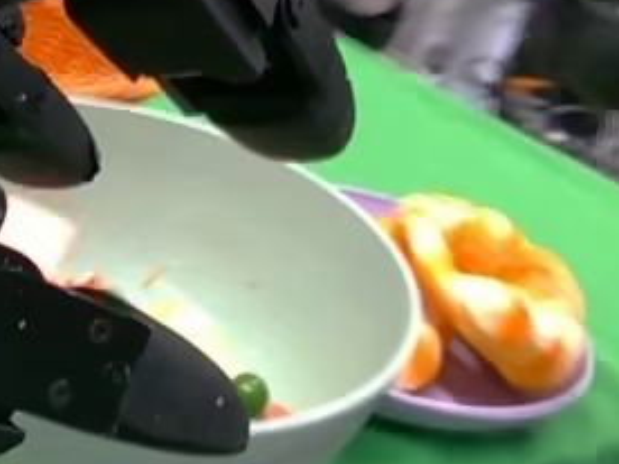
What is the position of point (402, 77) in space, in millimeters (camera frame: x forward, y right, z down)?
(860, 87, -150)

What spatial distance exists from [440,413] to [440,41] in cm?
261.0

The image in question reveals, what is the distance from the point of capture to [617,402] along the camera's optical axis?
1.563 ft

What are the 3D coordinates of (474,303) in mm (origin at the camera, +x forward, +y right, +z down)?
(396, 70, 31)

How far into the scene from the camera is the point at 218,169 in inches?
14.86

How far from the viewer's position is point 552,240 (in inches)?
24.86

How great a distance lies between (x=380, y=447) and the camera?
0.380 meters

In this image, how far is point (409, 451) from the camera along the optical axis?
1.259 ft

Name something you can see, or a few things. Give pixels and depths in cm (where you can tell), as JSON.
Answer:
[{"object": "lavender plate", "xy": [503, 400], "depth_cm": 41.5}, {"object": "ring-shaped bread", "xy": [494, 292]}]

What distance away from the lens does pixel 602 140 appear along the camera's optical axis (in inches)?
109.92

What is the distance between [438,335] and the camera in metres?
0.414

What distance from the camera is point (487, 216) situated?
1.474 ft
